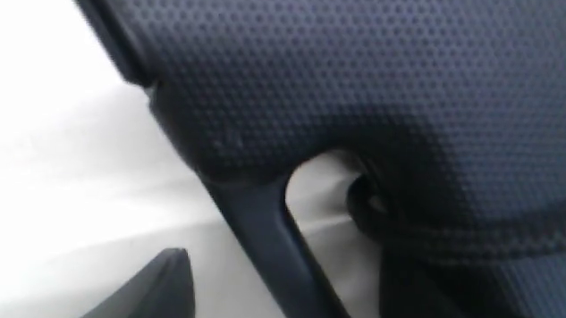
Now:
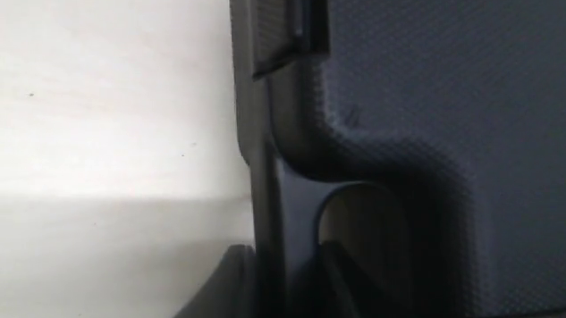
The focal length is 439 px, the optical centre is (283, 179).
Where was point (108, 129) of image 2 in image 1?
out of view
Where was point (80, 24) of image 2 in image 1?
out of view
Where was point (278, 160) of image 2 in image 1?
moved
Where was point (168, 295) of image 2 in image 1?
out of view
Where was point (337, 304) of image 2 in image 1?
on the gripper
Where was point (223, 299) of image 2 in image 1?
on the gripper
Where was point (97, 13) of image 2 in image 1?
out of view
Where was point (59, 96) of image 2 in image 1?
out of view
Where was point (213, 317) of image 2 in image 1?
on the gripper
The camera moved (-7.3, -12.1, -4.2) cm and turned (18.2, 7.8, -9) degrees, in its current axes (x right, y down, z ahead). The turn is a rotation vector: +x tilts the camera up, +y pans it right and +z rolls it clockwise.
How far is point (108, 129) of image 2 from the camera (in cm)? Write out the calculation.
Same point in image 1: out of view, so can't triangulate
Estimated depth ≈ 17.3 cm
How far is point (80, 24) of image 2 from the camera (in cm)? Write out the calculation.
Same point in image 1: out of view, so can't triangulate
Estimated depth ≈ 17.5 cm
